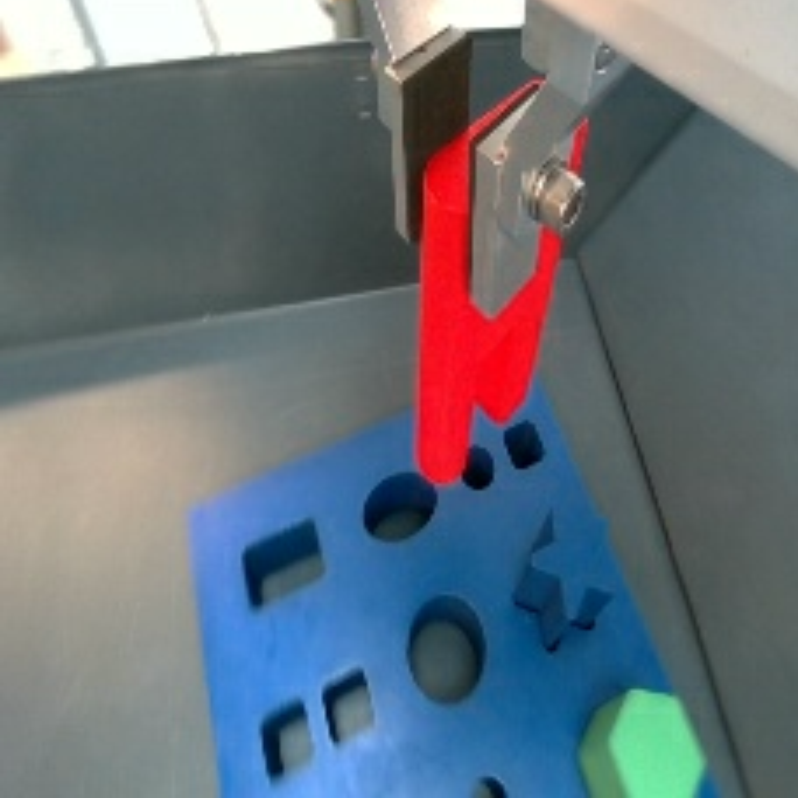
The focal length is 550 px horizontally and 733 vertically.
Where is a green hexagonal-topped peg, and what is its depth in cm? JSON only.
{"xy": [642, 743], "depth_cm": 23.6}
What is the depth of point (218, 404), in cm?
40.5
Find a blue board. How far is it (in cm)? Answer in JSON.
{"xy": [302, 607], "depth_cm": 30.1}
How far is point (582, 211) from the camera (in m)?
0.46
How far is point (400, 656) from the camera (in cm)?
29.3
